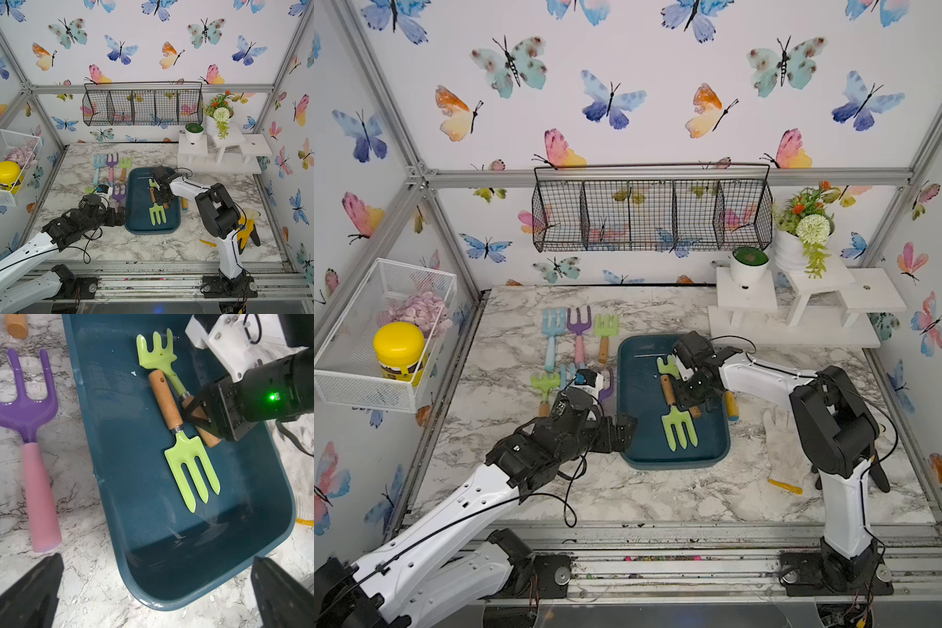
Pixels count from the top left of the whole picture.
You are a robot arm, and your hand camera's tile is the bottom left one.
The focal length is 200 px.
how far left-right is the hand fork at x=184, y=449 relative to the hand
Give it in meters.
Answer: 0.043 m to the right
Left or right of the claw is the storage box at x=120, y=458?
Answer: left
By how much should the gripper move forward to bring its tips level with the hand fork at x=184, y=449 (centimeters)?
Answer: about 20.7 cm
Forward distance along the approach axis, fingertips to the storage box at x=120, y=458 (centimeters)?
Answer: about 16.7 cm
